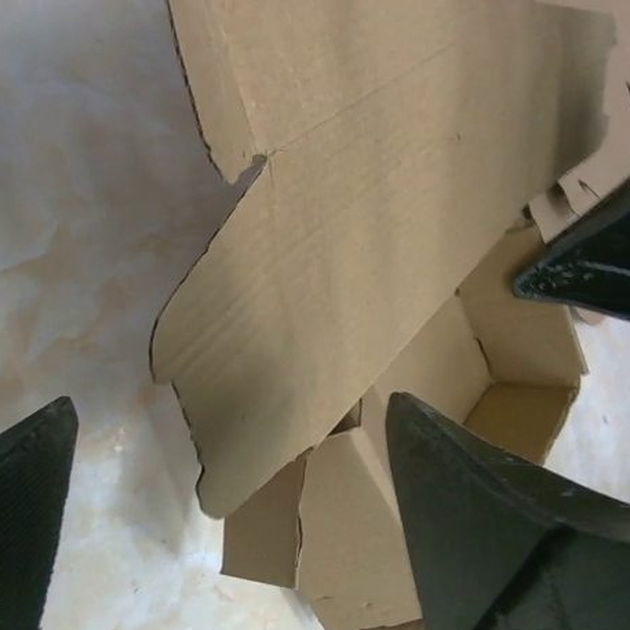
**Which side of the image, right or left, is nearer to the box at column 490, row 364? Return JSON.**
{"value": "right"}

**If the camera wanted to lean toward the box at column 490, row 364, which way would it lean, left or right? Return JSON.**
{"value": "right"}

